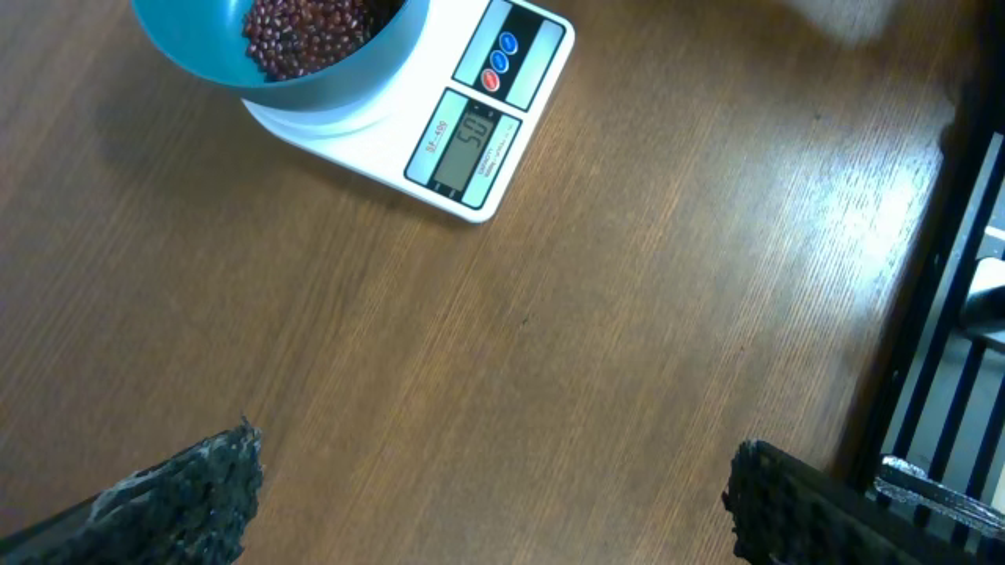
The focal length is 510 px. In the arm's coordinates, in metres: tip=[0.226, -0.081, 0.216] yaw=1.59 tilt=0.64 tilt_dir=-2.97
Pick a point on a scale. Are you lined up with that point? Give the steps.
Scale: at (434, 138)
Spot straight below the gripper: (541, 400)
Error right in the picture ≈ -0.068 m
Error up in the picture ≈ 0.167 m
Picture right, in the arm's axes = (cos(yaw), sin(yaw)) = (cos(1.59), sin(1.59)) = (-0.019, 1.000)
Picture up, in the arm's axes = (-sin(yaw), cos(yaw)) = (-1.000, -0.019)
Move = error right × picture right + error up × picture up = -0.068 × (-0.019, 1.000) + 0.167 × (-1.000, -0.019) = (-0.166, -0.071) m
Target = tip + move = (0.226, -0.081) + (-0.166, -0.071) = (0.060, -0.152) m
Distance to move = √((-0.166)² + (-0.071)²) = 0.181 m
Lined up (within 0.02 m)? 0.181 ≥ 0.02, so no
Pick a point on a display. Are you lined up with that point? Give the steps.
Display: at (468, 142)
Spot straight below the gripper: (541, 400)
Error right in the picture ≈ -0.046 m
Error up in the picture ≈ 0.165 m
Picture right, in the arm's axes = (cos(yaw), sin(yaw)) = (cos(1.59), sin(1.59)) = (-0.019, 1.000)
Picture up, in the arm's axes = (-sin(yaw), cos(yaw)) = (-1.000, -0.019)
Move = error right × picture right + error up × picture up = -0.046 × (-0.019, 1.000) + 0.165 × (-1.000, -0.019) = (-0.164, -0.049) m
Target = tip + move = (0.226, -0.081) + (-0.164, -0.049) = (0.062, -0.130) m
Distance to move = √((-0.164)² + (-0.049)²) = 0.171 m
Lined up (within 0.02 m)? 0.171 ≥ 0.02, so no
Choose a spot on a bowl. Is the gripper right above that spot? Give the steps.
Bowl: at (193, 29)
Spot straight below the gripper: (541, 400)
Error right in the picture ≈ -0.202 m
Error up in the picture ≈ 0.217 m
Picture right, in the arm's axes = (cos(yaw), sin(yaw)) = (cos(1.59), sin(1.59)) = (-0.019, 1.000)
Picture up, in the arm's axes = (-sin(yaw), cos(yaw)) = (-1.000, -0.019)
Move = error right × picture right + error up × picture up = -0.202 × (-0.019, 1.000) + 0.217 × (-1.000, -0.019) = (-0.213, -0.206) m
Target = tip + move = (0.226, -0.081) + (-0.213, -0.206) = (0.013, -0.287) m
Distance to move = √((-0.213)² + (-0.206)²) = 0.296 m
Lined up (within 0.02 m)? 0.296 ≥ 0.02, so no
